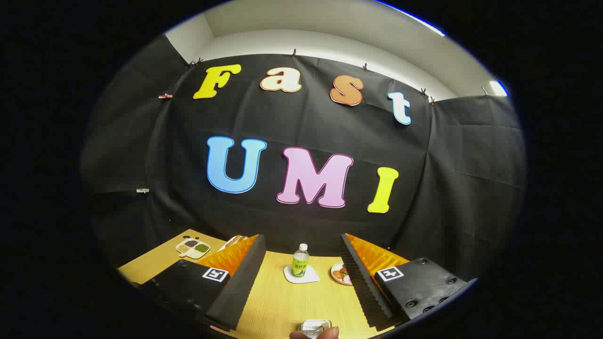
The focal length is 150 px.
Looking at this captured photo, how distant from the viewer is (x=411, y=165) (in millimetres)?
814

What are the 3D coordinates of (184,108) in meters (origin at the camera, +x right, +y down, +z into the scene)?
(-0.786, -0.508, 0.680)

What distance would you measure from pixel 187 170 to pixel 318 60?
1.107 m

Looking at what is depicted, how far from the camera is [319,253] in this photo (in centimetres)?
79.8

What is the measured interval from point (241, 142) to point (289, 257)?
2.328 ft

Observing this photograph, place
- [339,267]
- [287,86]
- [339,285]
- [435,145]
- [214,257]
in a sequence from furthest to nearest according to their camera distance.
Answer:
[435,145]
[287,86]
[339,267]
[339,285]
[214,257]

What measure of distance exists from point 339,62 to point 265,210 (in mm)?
1120

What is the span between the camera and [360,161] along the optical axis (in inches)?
30.55

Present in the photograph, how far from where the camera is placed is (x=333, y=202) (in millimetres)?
776

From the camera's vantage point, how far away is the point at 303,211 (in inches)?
30.37

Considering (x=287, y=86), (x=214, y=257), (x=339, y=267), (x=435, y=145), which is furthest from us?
(x=435, y=145)

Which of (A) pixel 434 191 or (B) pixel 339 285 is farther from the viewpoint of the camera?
(A) pixel 434 191

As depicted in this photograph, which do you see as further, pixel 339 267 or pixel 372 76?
pixel 372 76

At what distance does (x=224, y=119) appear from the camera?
0.706 meters

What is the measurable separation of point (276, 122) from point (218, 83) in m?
0.540

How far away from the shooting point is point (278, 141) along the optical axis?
28.84 inches

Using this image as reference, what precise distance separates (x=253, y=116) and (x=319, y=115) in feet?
1.128

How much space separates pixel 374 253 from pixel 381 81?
3.694 feet

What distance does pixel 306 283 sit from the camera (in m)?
0.471

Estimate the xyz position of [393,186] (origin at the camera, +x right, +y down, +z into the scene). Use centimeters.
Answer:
(52.6, 7.2, 81.3)

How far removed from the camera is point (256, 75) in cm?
69.3

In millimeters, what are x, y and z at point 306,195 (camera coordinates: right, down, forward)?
(6, 114, 763)
